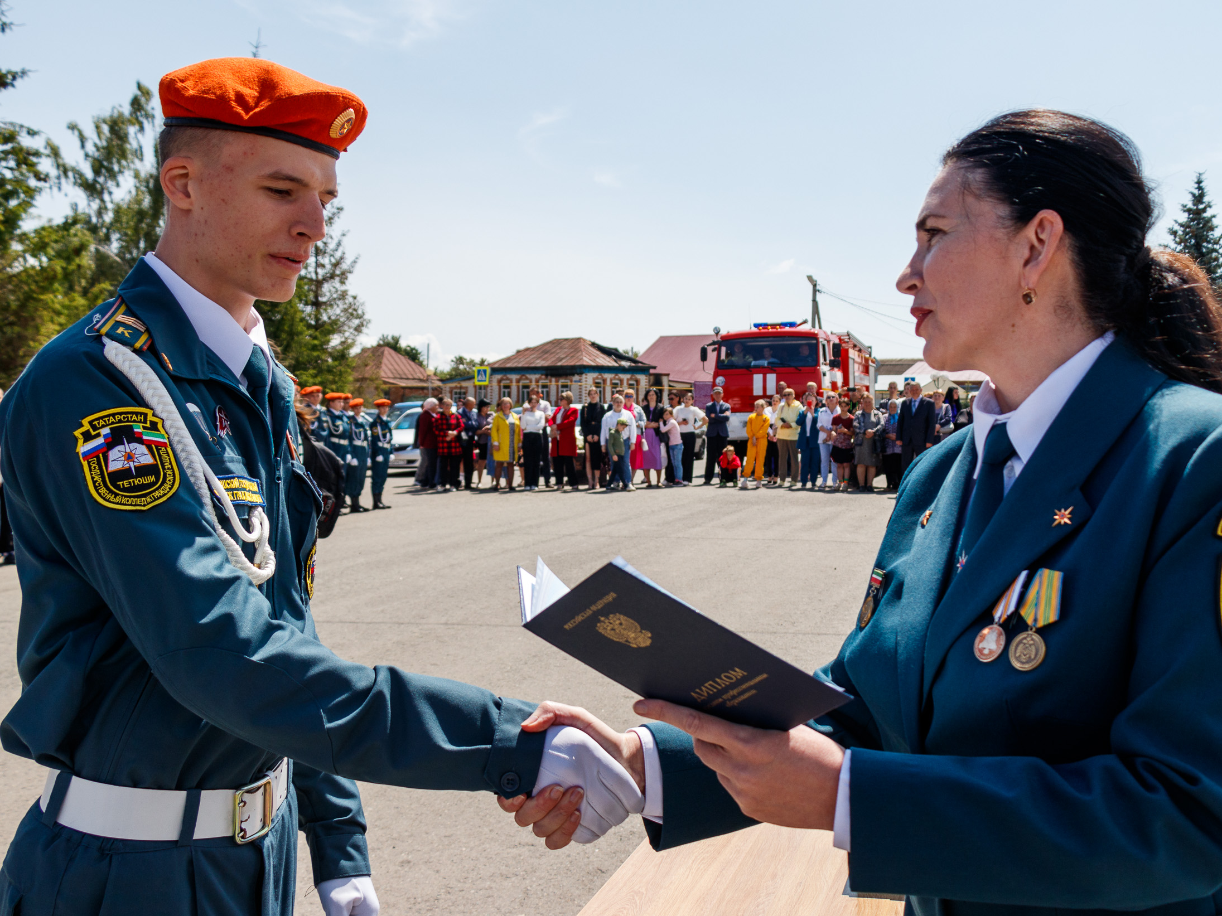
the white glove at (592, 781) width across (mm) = 93
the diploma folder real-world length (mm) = 275
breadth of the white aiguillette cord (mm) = 22
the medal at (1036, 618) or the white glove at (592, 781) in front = medal
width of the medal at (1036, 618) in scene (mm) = 31
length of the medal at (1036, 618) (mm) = 89
